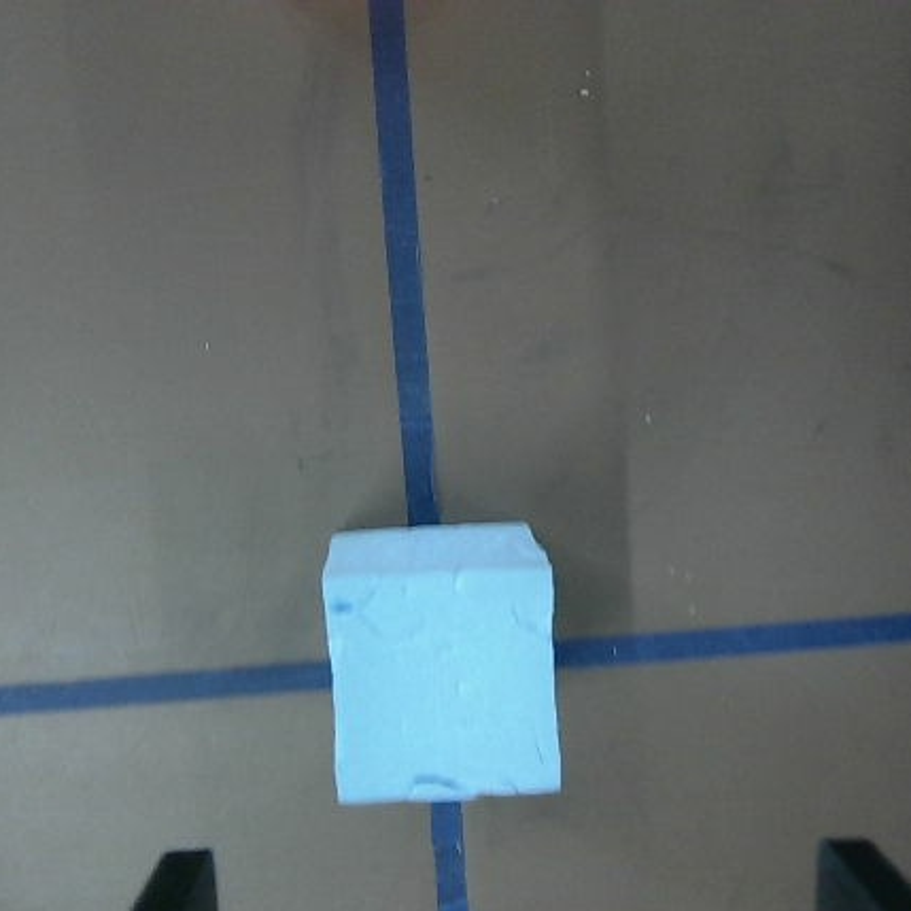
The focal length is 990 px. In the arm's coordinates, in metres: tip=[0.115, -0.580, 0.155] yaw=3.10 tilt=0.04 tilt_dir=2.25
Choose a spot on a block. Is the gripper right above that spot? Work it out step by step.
Block: at (436, 610)
Where the gripper would land: (474, 681)
Error right in the image ≈ -0.009 m
Error up in the image ≈ 0.020 m
Image right, in the arm's axes = (cos(yaw), sin(yaw)) = (cos(3.10), sin(3.10)) = (-0.999, 0.042)
Image up, in the arm's axes = (-sin(yaw), cos(yaw)) = (-0.042, -0.999)
Move = error right × image right + error up × image up = -0.009 × (-0.999, 0.042) + 0.020 × (-0.042, -0.999) = (0.008, -0.020) m
Target = tip + move = (0.115, -0.580) + (0.008, -0.020) = (0.123, -0.600) m
Distance to move = √(0.008² + (-0.020)²) = 0.022 m
Lined up (within 0.02 m)? 0.022 ≥ 0.02, so no
